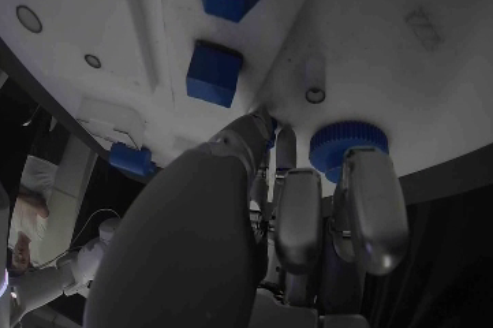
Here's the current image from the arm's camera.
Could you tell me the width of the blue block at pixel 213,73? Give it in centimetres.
roughly 2.0 centimetres
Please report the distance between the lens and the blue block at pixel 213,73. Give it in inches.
roughly 2.8 inches
